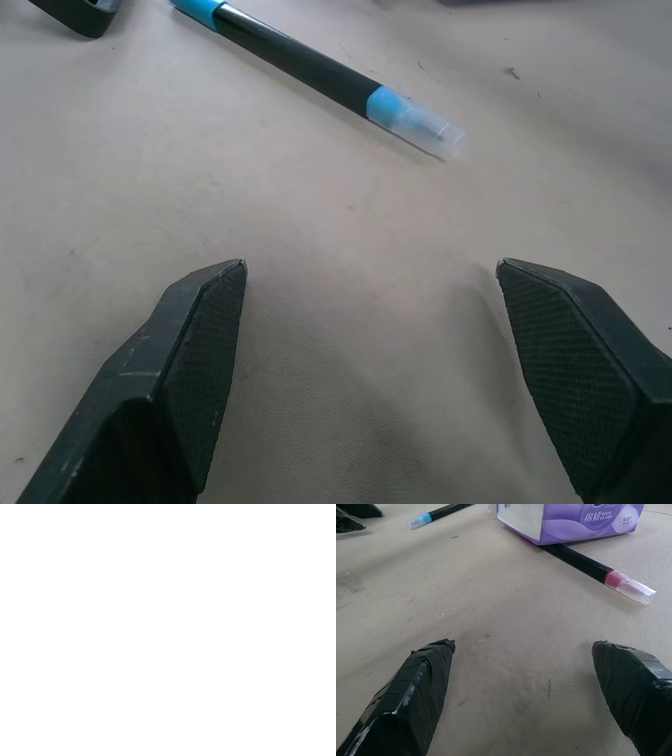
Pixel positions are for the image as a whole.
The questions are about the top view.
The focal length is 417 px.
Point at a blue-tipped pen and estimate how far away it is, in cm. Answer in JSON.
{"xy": [316, 79], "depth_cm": 14.5}
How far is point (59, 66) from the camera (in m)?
0.14
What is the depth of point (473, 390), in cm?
9.5
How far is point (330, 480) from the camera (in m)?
0.08
